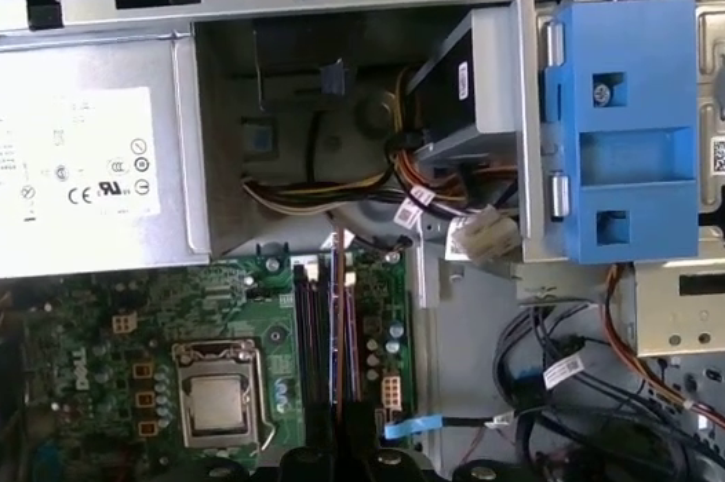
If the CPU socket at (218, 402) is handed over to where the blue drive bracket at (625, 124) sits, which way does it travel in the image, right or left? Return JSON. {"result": "right"}
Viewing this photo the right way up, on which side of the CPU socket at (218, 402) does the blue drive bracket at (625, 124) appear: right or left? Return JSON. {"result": "right"}
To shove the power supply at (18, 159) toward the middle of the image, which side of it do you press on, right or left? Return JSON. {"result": "left"}
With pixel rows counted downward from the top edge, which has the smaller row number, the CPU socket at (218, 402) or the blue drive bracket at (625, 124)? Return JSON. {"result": "the blue drive bracket"}
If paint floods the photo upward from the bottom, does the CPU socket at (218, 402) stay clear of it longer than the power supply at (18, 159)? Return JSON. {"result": "no"}
